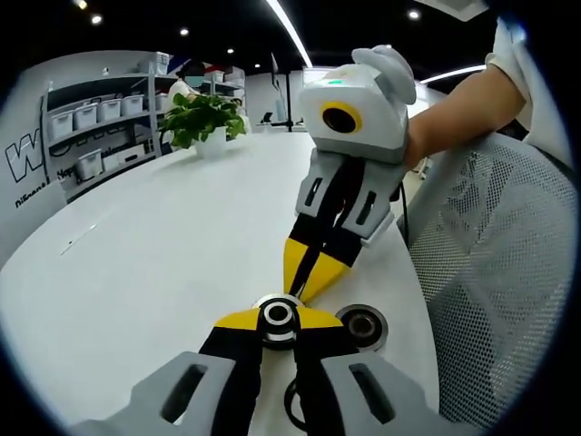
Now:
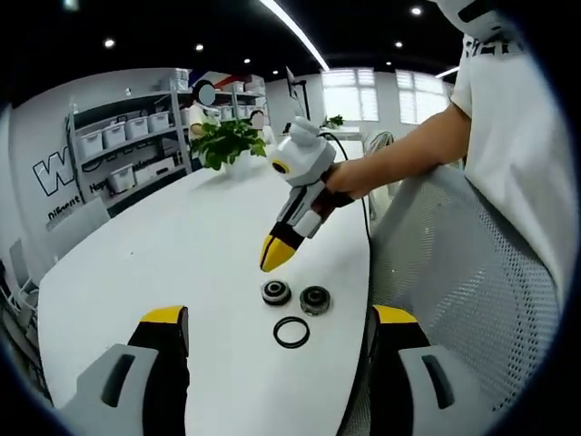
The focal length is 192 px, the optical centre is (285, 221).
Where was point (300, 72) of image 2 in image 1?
[283, 66]
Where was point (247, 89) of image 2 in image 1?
[226, 80]
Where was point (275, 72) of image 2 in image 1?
[257, 65]
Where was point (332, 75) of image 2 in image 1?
[314, 73]
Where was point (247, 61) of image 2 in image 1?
[230, 51]
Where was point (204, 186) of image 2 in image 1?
[173, 167]
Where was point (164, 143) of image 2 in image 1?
[136, 129]
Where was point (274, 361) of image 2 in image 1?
out of view
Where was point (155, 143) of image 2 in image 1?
[127, 129]
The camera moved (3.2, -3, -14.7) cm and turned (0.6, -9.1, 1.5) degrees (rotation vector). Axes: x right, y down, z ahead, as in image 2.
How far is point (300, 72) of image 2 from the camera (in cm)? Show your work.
Match in image 1: (283, 66)
Lens distortion: too large to triangulate
Estimated depth ≈ 448.6 cm
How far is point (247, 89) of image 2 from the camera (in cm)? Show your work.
Match in image 1: (226, 80)
Lens distortion: too large to triangulate
Estimated depth ≈ 371.2 cm
